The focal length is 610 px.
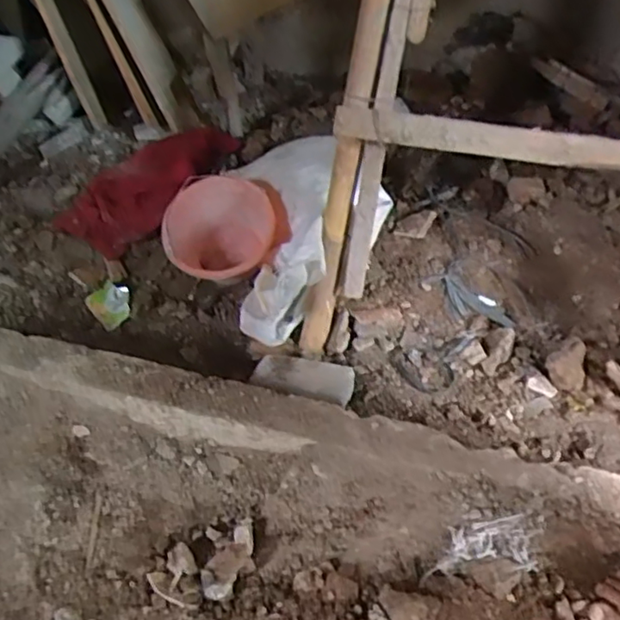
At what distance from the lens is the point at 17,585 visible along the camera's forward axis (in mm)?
881

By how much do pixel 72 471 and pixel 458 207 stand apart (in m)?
0.973

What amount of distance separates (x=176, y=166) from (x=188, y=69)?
71.4 cm

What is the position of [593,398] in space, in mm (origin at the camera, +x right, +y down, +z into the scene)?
(516, 161, 1119)

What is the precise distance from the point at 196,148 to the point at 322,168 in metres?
0.365

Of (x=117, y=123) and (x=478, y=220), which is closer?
(x=478, y=220)

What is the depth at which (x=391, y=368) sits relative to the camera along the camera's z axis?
47.25 inches

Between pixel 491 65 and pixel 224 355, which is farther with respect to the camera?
pixel 491 65

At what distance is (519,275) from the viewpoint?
4.302ft

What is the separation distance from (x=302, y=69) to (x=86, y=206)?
42.39 inches

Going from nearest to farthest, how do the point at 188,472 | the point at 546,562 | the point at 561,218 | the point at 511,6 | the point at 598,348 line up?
1. the point at 546,562
2. the point at 188,472
3. the point at 598,348
4. the point at 561,218
5. the point at 511,6

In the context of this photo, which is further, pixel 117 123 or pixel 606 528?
pixel 117 123

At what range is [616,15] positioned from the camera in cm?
162.2

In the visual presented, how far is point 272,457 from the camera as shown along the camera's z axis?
100.8 cm

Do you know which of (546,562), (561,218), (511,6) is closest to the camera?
(546,562)

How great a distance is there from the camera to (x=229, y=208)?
131.5 centimetres

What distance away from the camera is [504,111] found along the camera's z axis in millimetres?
1562

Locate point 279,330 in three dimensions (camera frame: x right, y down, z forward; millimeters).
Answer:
(-63, 41, 1257)

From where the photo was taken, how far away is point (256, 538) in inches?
36.09

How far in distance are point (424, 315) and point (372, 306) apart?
0.111 meters

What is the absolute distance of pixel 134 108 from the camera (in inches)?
66.83

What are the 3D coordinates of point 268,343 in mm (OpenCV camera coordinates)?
(-85, 67, 1247)

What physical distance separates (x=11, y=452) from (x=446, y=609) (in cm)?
71.1
